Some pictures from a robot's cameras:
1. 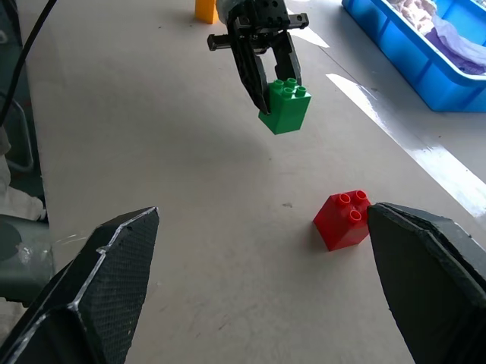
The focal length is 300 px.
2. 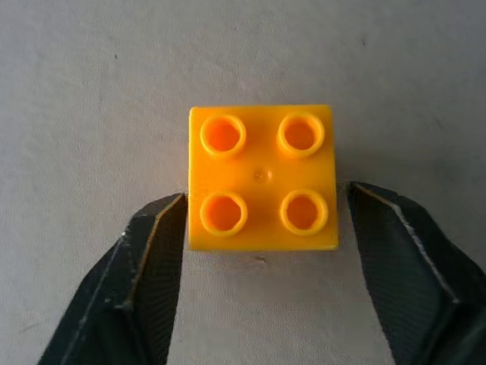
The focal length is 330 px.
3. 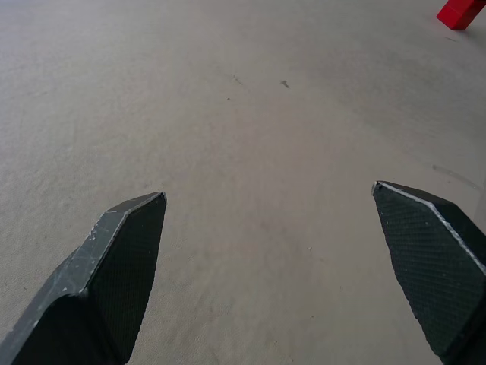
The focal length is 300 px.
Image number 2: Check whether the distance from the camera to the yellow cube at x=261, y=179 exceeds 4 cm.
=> Yes
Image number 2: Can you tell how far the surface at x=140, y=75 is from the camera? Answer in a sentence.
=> The surface at x=140, y=75 has a depth from the camera of 11.3 cm.
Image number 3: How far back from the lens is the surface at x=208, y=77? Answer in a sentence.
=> From where the picture was taken, the surface at x=208, y=77 is about 20.0 cm away.
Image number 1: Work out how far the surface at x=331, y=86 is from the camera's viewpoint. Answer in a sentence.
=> Relative to the camera, the surface at x=331, y=86 sits at a depth of 39.1 cm.
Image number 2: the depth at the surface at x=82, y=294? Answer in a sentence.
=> The camera is separated from the surface at x=82, y=294 by 6.2 cm.
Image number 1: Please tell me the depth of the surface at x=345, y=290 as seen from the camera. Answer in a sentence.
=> The depth of the surface at x=345, y=290 is 21.1 cm.
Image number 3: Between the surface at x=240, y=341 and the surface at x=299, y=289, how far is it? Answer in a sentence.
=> The surface at x=299, y=289 and the surface at x=240, y=341 are 3.3 cm apart.
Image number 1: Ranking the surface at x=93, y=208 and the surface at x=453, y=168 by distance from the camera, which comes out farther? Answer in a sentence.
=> Between the surface at x=93, y=208 and the surface at x=453, y=168, the more distant from the lens is the surface at x=453, y=168.
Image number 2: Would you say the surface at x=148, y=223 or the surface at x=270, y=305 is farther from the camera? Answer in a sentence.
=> Seen from the camera, of the surface at x=148, y=223 and the surface at x=270, y=305 the further one is the surface at x=270, y=305.
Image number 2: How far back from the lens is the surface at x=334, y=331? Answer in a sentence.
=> From the lens, the surface at x=334, y=331 is about 10.0 cm away.
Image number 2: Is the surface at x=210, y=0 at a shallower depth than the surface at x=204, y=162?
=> No
